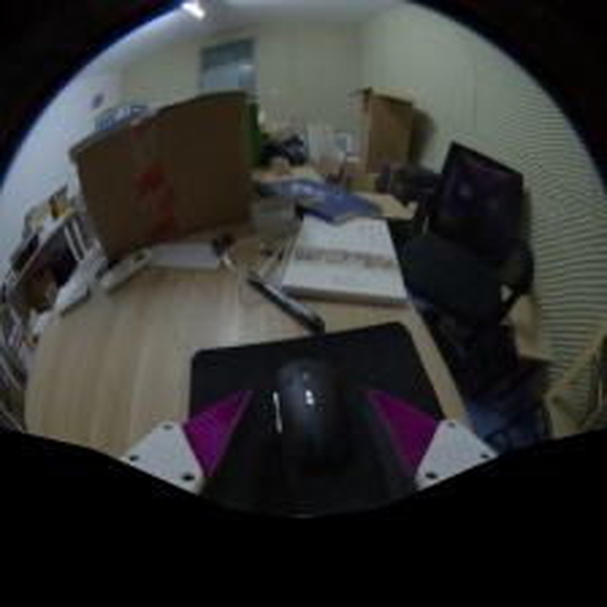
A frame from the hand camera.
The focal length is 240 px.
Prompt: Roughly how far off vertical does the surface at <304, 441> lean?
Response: 67°

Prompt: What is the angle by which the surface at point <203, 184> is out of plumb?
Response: 1°

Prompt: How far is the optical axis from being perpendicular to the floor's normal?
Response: 45°

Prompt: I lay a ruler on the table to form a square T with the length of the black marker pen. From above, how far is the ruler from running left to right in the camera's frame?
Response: 45°

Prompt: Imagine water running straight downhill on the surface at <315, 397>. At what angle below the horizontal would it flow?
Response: 7°

